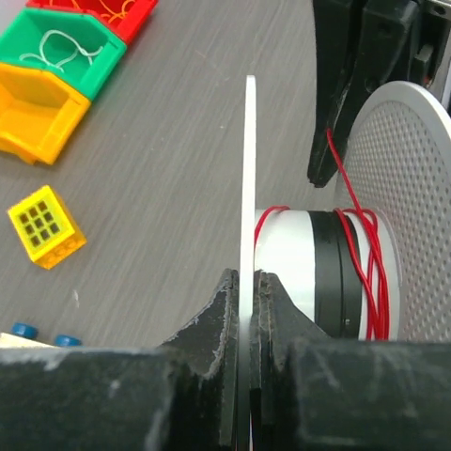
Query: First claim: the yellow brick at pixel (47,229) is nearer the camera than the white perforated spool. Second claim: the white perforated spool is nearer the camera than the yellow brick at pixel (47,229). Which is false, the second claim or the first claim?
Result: the first claim
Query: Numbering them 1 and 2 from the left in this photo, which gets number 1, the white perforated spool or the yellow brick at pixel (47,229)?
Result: the yellow brick
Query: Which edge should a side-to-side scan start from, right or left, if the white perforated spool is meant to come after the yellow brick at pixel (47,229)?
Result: left
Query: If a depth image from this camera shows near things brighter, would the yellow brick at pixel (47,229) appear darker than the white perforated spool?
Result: yes
